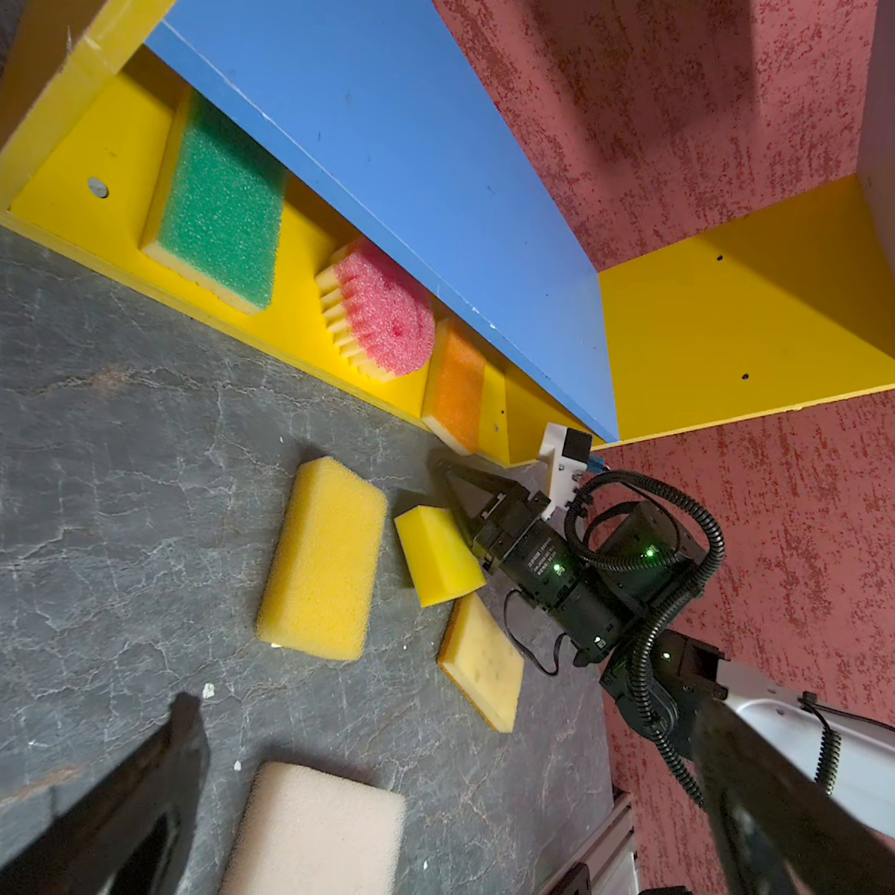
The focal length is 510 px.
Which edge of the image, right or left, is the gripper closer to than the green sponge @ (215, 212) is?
right
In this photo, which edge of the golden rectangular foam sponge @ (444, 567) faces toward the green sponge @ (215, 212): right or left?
left
